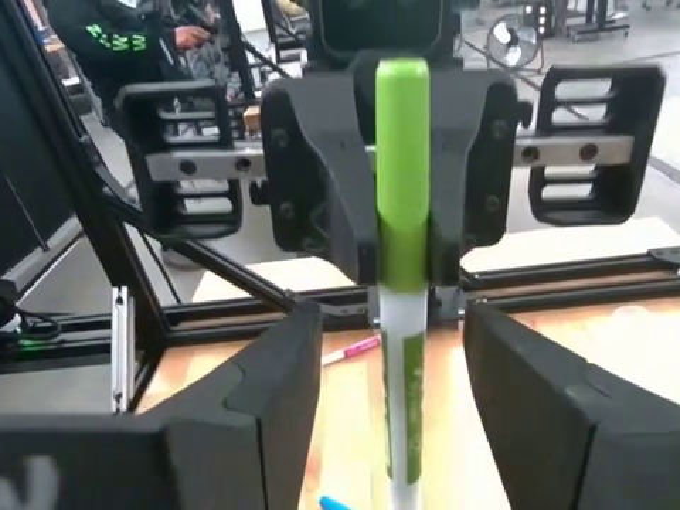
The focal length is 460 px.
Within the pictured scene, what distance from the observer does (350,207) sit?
0.106m

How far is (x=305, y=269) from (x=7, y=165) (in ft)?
9.849

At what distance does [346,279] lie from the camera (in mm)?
726

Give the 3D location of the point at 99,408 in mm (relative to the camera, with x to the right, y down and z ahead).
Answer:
(-320, 205, 610)

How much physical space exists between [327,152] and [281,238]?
0.050 meters

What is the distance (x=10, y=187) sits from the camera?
2.921 metres

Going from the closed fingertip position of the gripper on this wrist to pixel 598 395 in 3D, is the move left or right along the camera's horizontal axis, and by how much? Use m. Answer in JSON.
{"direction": "right", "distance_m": 0.023}

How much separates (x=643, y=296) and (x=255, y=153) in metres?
0.592

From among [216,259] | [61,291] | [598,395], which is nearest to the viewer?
[598,395]

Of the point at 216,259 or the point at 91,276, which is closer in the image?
the point at 216,259

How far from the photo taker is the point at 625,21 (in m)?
5.059

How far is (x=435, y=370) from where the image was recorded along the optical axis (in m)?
0.536

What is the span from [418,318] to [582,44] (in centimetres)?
593.4

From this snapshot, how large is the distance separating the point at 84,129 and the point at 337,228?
51.4 centimetres

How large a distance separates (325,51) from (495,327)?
133mm

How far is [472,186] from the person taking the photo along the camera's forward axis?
15.5cm

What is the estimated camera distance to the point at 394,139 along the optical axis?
9.0 cm

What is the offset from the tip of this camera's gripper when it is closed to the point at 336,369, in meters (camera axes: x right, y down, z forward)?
(-0.017, 0.124, 0.457)

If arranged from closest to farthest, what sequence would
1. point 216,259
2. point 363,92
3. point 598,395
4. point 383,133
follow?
point 598,395 < point 383,133 < point 363,92 < point 216,259

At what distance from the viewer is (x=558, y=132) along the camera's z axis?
6.56 inches

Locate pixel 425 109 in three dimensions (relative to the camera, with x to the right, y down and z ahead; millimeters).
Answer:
(17, -29, 89)

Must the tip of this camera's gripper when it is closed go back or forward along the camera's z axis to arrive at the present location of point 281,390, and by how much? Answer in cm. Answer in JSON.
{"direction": "back", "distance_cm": 4.1}

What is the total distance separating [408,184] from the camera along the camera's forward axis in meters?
0.093

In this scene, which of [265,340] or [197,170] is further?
[197,170]

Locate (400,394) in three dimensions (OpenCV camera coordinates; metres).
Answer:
(0.015, 0.034, 0.109)

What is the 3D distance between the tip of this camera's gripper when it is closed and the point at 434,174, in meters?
0.038

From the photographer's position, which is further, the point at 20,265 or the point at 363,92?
the point at 20,265
